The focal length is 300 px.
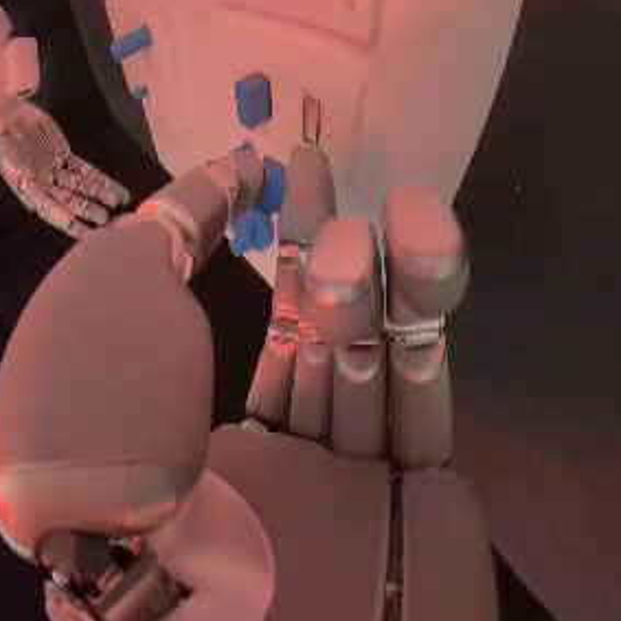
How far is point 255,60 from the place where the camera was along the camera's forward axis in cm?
14.7

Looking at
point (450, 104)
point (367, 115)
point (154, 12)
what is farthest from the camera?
point (154, 12)

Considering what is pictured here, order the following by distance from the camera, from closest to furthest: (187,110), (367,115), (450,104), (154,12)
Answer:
(450,104) < (367,115) < (154,12) < (187,110)

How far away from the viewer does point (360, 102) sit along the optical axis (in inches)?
4.97

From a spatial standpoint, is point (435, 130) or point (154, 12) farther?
point (154, 12)

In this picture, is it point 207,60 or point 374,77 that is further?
point 207,60

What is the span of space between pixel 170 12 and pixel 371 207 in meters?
0.192

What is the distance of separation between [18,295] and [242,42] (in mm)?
822

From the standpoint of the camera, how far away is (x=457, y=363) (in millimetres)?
187

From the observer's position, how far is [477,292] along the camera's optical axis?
0.148 m

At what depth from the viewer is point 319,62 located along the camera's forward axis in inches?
4.94

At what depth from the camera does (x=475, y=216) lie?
0.412 feet

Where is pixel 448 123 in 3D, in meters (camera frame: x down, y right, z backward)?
(-0.058, 0.060, -0.108)

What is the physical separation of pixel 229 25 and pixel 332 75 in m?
0.077

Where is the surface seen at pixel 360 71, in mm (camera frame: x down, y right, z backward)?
(-84, 27, -117)

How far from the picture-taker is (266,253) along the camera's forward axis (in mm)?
274

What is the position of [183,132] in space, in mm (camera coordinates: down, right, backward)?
(-142, -123, -254)

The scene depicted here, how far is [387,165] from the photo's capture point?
0.454ft

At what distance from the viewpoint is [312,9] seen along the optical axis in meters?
0.105

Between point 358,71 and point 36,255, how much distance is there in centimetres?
89.1

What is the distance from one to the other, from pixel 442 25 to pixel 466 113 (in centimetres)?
2.8

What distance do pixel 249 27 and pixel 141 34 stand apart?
0.419 feet
